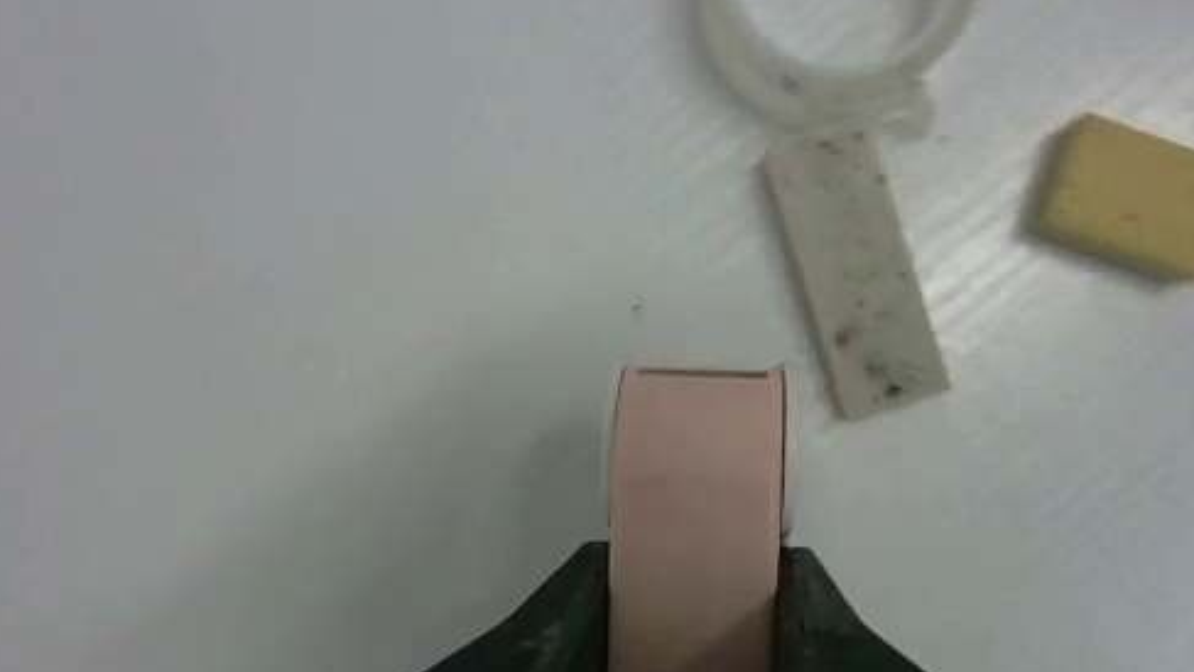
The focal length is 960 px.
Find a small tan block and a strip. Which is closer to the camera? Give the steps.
Small tan block: at (1143, 202), depth ≈ 17.4 cm
Strip: at (695, 437), depth ≈ 12.4 cm
Compare the depths: 12.4 < 17.4
Closer to the camera: strip
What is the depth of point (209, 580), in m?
0.19
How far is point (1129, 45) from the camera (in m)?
0.18
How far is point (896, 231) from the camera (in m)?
0.17
